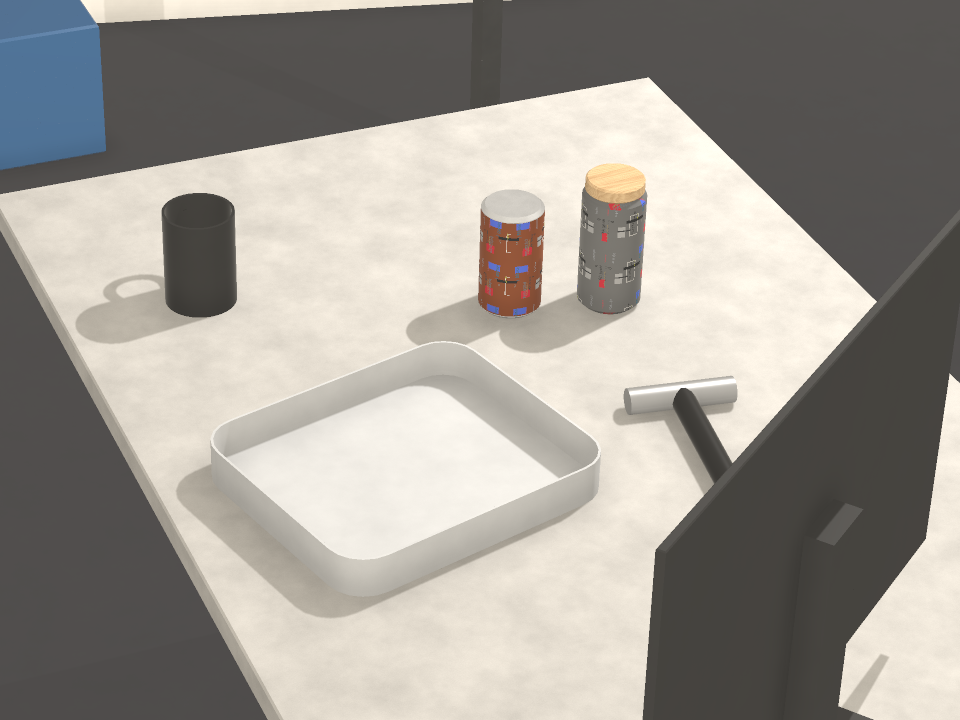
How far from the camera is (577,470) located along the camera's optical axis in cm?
255.0

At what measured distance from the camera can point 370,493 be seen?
257.7cm

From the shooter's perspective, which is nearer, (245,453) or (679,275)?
(245,453)

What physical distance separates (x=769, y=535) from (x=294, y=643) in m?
0.552

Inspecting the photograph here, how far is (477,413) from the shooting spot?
2.694 metres

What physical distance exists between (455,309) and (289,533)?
1.471 feet

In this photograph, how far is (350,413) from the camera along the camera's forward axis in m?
2.688

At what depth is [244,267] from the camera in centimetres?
291.9

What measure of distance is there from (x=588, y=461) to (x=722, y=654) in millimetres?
634

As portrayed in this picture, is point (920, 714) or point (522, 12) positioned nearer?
point (920, 714)

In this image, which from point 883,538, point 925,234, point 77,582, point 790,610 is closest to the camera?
point 790,610

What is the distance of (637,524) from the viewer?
255.2cm

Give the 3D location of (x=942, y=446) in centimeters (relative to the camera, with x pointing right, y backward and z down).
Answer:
(45.3, -267.2, 8.5)

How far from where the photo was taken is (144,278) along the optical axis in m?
2.895

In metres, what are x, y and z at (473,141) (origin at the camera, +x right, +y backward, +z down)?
(-0.008, -3.165, -0.254)

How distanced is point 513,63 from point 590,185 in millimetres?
2167

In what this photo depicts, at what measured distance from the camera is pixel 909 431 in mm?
2256
